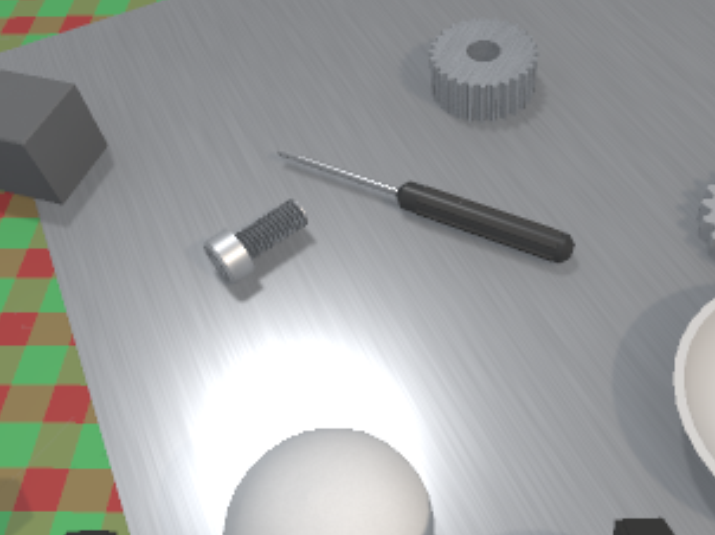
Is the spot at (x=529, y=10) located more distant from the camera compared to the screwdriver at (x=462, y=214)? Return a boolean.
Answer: True
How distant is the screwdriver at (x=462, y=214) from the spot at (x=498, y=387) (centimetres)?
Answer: Approximately 6.7 cm
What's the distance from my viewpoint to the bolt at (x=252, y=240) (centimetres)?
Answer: Approximately 27.6 cm
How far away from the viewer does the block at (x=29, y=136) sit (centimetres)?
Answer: Approximately 29.1 cm
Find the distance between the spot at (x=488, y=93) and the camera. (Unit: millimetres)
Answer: Approximately 308 mm
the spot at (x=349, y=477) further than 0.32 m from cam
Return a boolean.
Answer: False
